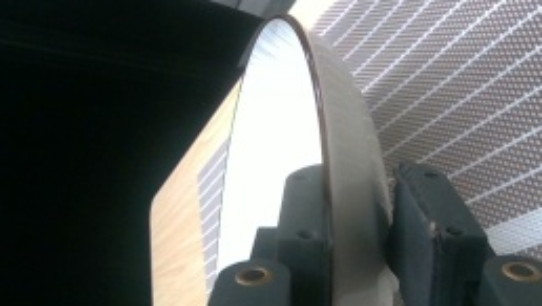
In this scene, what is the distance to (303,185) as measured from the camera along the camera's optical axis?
9.6 cm

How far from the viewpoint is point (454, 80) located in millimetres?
182

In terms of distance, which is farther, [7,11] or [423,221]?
[7,11]

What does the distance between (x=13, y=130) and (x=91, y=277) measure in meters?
0.457

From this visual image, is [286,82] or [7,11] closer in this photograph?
[286,82]

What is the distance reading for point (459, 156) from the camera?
0.176 m

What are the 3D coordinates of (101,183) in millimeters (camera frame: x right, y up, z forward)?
(-496, -92, 1410)

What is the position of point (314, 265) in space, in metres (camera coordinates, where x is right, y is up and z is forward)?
(0.007, -0.019, 0.077)

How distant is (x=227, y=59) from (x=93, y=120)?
0.465 m

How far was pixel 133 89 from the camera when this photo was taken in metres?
1.461

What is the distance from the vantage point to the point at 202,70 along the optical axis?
1.539 metres

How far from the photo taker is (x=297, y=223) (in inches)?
3.24

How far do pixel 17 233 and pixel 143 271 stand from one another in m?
0.349

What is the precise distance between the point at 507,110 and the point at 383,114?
69 millimetres

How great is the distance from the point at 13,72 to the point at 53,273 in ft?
1.852

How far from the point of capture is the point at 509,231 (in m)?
0.153

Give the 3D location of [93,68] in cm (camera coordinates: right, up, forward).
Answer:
(-51.5, 24.9, 141.0)

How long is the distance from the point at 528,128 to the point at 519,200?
0.083 ft

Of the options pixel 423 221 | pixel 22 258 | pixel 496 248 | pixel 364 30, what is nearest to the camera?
pixel 423 221

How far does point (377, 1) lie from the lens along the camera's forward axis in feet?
0.765

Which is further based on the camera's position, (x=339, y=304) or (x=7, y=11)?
(x=7, y=11)

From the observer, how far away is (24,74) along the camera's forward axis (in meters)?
1.348

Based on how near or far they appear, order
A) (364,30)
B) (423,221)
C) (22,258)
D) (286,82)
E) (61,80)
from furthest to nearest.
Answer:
(61,80)
(22,258)
(364,30)
(286,82)
(423,221)
